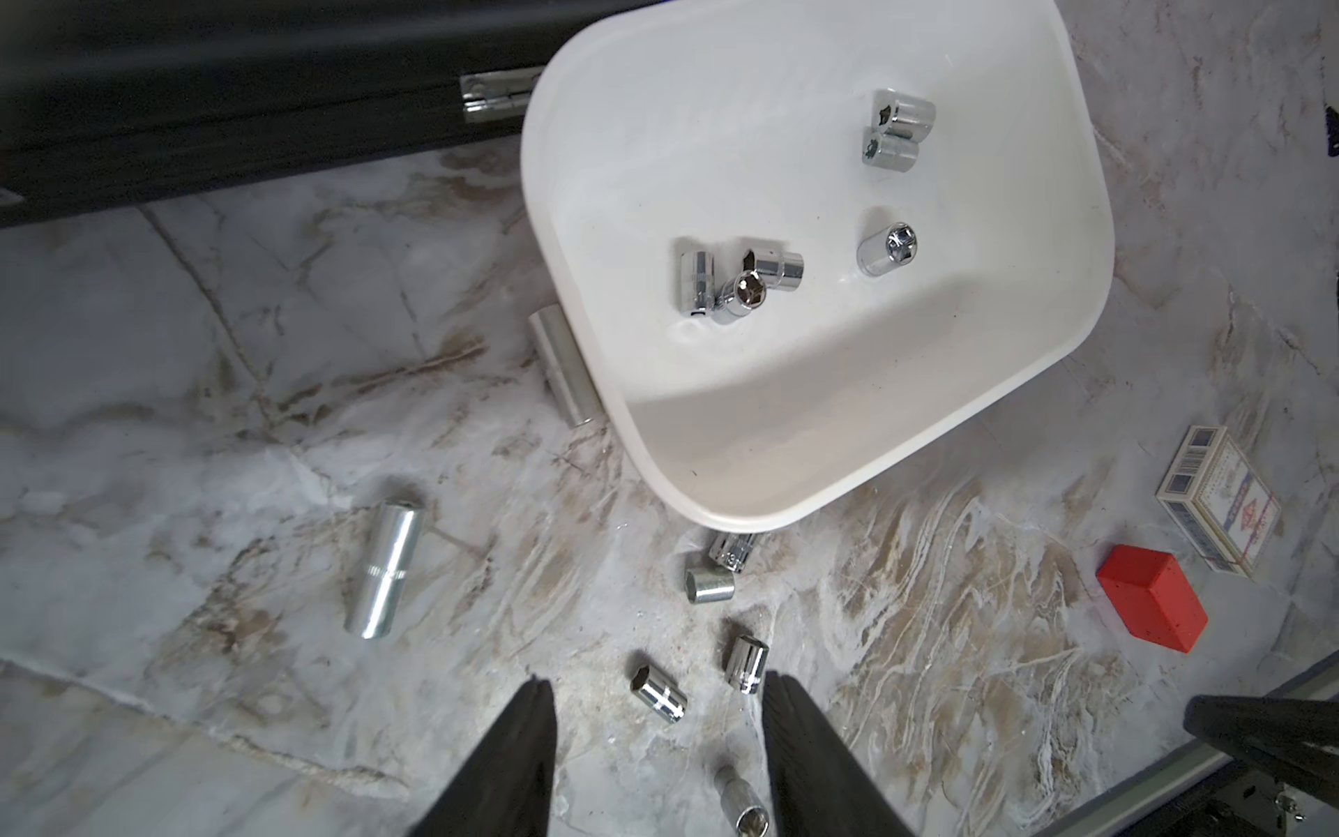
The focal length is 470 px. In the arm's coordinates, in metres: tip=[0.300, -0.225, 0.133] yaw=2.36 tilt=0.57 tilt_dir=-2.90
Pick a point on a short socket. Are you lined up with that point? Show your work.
Short socket: at (746, 667)
Going straight down, the gripper lands at: (576, 559)
Error right in the image ~ 0.076 m
Error up in the image ~ -0.050 m
Image right, in the arm's axes = (cos(yaw), sin(yaw)) = (cos(2.36), sin(2.36)) = (-0.710, 0.704)
Image up, in the arm's axes = (-sin(yaw), cos(yaw)) = (-0.704, -0.710)
Move = error right * image right + error up * image up = 0.076 * (-0.710, 0.704) + (-0.050) * (-0.704, -0.710) = (-0.019, 0.089) m
New position = tip + move = (0.300, -0.225) + (-0.019, 0.089) = (0.281, -0.136) m
Length of the move = sqrt((-0.019)**2 + 0.089**2) = 0.091 m
Lined up (within 0.02 m)? 0.091 >= 0.02, so no
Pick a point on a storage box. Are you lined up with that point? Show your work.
Storage box: at (1215, 498)
Going straight down, the gripper lands at: (576, 559)
Error right in the image ~ 0.422 m
Error up in the image ~ 0.010 m
Image right, in the arm's axes = (cos(yaw), sin(yaw)) = (cos(2.36), sin(2.36)) = (-0.710, 0.704)
Image up, in the arm's axes = (-sin(yaw), cos(yaw)) = (-0.704, -0.710)
Move = error right * image right + error up * image up = 0.422 * (-0.710, 0.704) + 0.010 * (-0.704, -0.710) = (-0.307, 0.290) m
New position = tip + move = (0.300, -0.225) + (-0.307, 0.290) = (-0.007, 0.065) m
Length of the move = sqrt((-0.307)**2 + 0.290**2) = 0.422 m
Lined up (within 0.02 m)? 0.422 >= 0.02, so no
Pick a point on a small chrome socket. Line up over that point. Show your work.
Small chrome socket: at (886, 251)
Going straight down, the gripper lands at: (576, 559)
Error right in the image ~ 0.147 m
Error up in the image ~ 0.134 m
Image right, in the arm's axes = (cos(yaw), sin(yaw)) = (cos(2.36), sin(2.36)) = (-0.710, 0.704)
Image up, in the arm's axes = (-sin(yaw), cos(yaw)) = (-0.704, -0.710)
Move = error right * image right + error up * image up = 0.147 * (-0.710, 0.704) + 0.134 * (-0.704, -0.710) = (-0.199, 0.008) m
New position = tip + move = (0.300, -0.225) + (-0.199, 0.008) = (0.101, -0.217) m
Length of the move = sqrt((-0.199)**2 + 0.008**2) = 0.199 m
Lined up before moving (within 0.02 m)? 0.199 >= 0.02, so no
